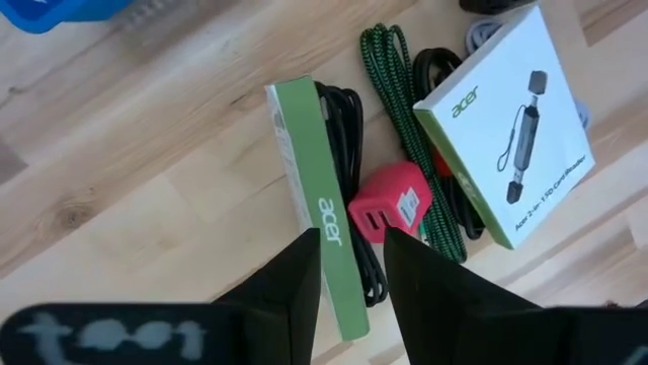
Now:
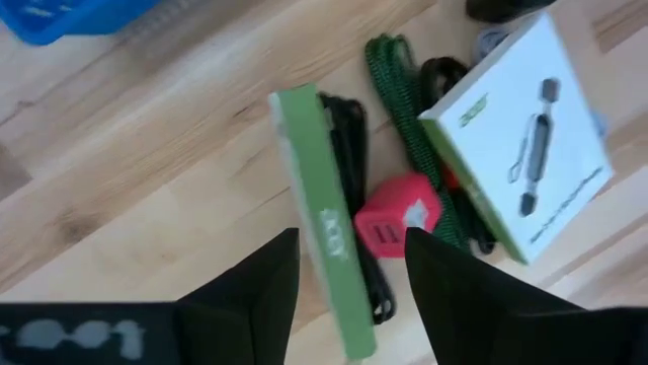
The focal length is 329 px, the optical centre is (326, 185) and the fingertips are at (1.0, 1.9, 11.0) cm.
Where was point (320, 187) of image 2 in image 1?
[316, 178]
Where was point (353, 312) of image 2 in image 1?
[347, 295]
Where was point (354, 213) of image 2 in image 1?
[349, 201]
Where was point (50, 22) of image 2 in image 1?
[47, 10]
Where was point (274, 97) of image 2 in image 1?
[272, 89]
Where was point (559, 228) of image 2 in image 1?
[542, 216]
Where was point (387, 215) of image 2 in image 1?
[379, 202]
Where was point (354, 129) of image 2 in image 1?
[348, 117]
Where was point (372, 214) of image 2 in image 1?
[365, 201]
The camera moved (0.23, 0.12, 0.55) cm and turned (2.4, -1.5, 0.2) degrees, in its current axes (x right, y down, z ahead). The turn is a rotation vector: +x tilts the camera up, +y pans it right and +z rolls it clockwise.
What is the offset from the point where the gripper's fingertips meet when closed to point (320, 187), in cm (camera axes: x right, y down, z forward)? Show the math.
Match in image 1: (316, 178)
Lens distortion: small
Corrected for the turn = (316, 178) rotated by (-2.4, 1.5, -0.2) degrees = (325, 192)
Shift in x = 325 - 320 = 5 px, too small to triangulate
Depth ~ 12.5 cm
Right of the camera = (x - centre x) * depth / focal length = (320 - 326) * 12.5 / 329 = -0.2 cm
Down from the camera = (y - centre y) * depth / focal length = (187 - 185) * 12.5 / 329 = 0.1 cm
From the fingertips = (right, down, depth) - fingertips = (-0.2, 0.1, 12.5) - (1.0, 1.9, 11.0) = (-1.2, -1.8, 1.5) cm
Between the fingers? no
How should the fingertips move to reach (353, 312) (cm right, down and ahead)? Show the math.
Match in image 1: (347, 295)
Lens distortion: small
Corrected for the turn = (347, 295) rotated by (-2.4, 1.5, -0.2) degrees = (356, 311)
Shift in x = 356 - 353 = 3 px, too small to triangulate
Depth ~ 13.7 cm
Right of the camera = (x - centre x) * depth / focal length = (353 - 326) * 13.7 / 329 = 1.1 cm
Down from the camera = (y - centre y) * depth / focal length = (312 - 185) * 13.7 / 329 = 5.3 cm
From the fingertips = (right, down, depth) - fingertips = (1.1, 5.3, 13.7) - (1.0, 1.9, 11.0) = (0.1, 3.4, 2.7) cm
Between the fingers? no
